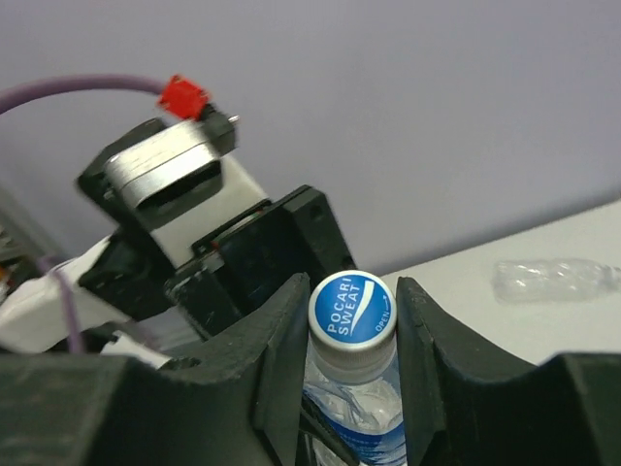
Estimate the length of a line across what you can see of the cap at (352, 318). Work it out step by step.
Real span ≈ 3.8 cm
Opposite edges: (352, 270), (352, 382)
Span in pixels = 382 - 270 = 112 px
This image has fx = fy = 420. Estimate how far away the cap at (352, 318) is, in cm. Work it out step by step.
Distance from the camera = focal length · real span / span in pixels = 420 · 3.8 / 112 = 14.2 cm
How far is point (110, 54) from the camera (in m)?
0.492
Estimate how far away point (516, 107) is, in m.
0.677
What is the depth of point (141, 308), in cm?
32.1
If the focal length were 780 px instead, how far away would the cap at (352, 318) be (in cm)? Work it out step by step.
Distance from the camera = focal length · real span / span in pixels = 780 · 3.8 / 112 = 26.5 cm
